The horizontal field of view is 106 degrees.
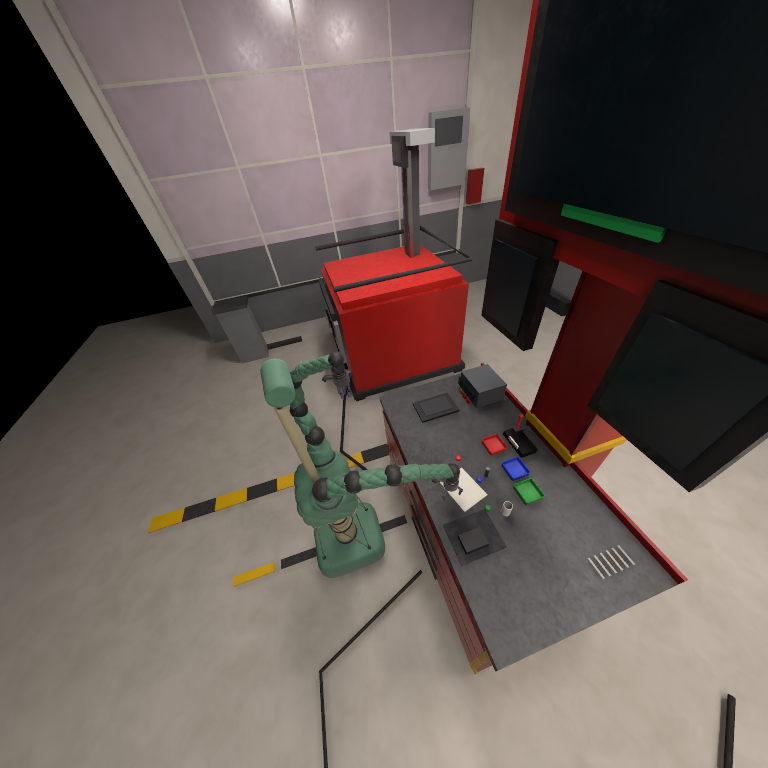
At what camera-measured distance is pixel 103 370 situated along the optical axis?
467.8 centimetres

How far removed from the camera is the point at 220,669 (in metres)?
1.915

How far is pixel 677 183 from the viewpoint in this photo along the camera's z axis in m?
0.757

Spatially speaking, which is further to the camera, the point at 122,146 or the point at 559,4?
the point at 122,146

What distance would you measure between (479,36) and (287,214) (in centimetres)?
320.5

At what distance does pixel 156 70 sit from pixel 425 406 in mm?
4399

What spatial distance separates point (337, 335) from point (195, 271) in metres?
2.755

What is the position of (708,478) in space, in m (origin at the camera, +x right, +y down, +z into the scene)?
(1.028, 0.299, 0.916)

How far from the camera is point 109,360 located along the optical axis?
4.885 meters

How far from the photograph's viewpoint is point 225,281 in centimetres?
441.4

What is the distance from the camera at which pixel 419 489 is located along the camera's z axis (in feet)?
5.820

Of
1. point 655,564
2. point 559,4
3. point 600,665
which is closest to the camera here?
point 559,4

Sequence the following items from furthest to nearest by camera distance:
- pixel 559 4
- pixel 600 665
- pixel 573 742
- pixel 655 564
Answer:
pixel 600 665, pixel 573 742, pixel 655 564, pixel 559 4

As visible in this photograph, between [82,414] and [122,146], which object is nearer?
[122,146]

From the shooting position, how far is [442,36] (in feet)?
11.326

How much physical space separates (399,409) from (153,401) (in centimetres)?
372.4

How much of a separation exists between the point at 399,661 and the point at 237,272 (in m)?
4.884

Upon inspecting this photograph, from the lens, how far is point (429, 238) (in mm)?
4932

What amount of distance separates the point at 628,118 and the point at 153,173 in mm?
4682

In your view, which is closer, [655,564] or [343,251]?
[655,564]

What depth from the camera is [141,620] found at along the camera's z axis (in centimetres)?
215.6

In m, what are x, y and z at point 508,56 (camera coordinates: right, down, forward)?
(1.618, -4.256, 3.758)

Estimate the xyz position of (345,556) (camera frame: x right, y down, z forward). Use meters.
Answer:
(-0.288, 1.288, 2.160)
